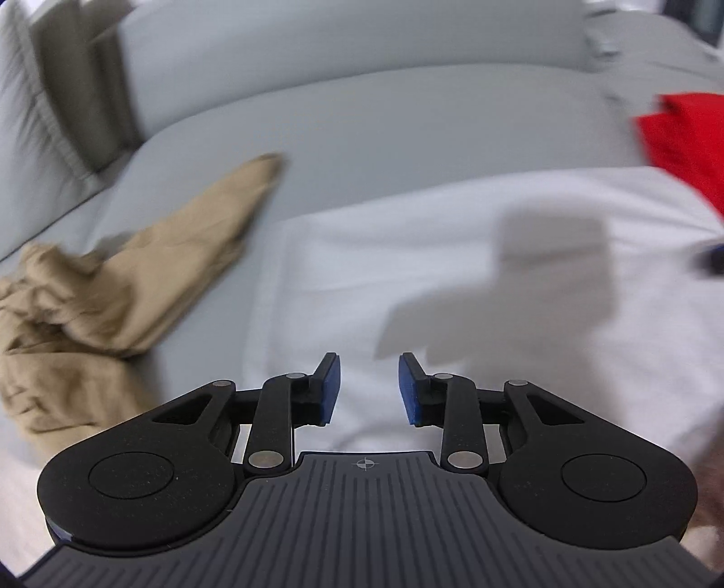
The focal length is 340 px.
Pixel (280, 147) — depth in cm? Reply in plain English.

Looks like 35.4 cm.

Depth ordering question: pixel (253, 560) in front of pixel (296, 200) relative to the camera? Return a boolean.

True

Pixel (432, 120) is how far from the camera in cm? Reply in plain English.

About 33.3 cm from the camera.

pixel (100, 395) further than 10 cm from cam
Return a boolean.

True

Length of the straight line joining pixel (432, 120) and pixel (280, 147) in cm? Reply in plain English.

It's about 17.3 cm.

